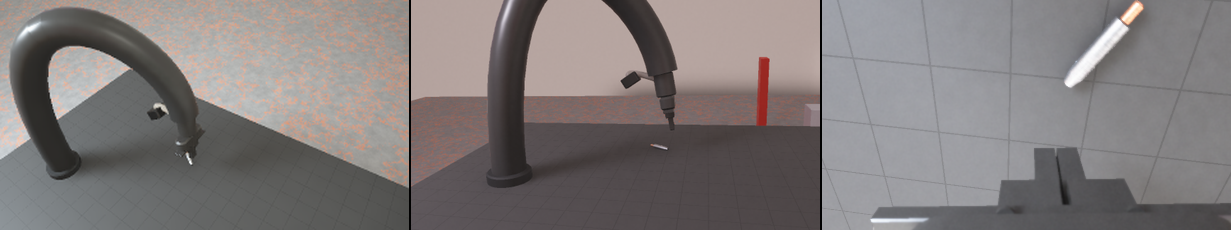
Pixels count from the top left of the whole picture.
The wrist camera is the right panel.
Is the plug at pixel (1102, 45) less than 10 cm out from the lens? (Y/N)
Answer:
N.
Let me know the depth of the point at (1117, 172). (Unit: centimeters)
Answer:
20.0 cm.
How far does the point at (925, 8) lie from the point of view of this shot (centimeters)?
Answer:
16.1 cm.
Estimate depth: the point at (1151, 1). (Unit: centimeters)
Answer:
14.5 cm.
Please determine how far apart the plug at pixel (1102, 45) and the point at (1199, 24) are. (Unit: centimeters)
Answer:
4.7 cm.
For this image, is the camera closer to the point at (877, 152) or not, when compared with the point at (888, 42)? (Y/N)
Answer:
N.
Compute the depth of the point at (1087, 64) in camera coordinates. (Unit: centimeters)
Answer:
15.5 cm.
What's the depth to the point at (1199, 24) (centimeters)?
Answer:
14.8 cm.
